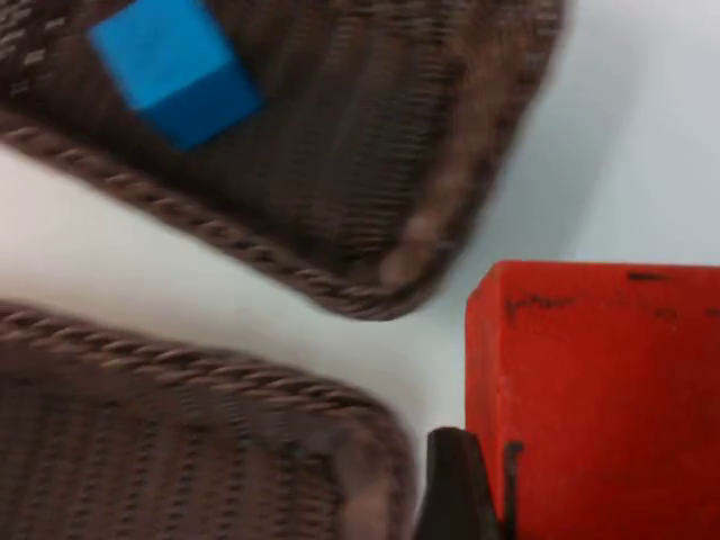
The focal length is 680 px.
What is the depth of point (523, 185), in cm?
35.5
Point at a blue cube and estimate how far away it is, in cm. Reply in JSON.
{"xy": [169, 56], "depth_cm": 31.1}
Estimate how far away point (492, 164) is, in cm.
28.9
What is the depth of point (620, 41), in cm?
36.9
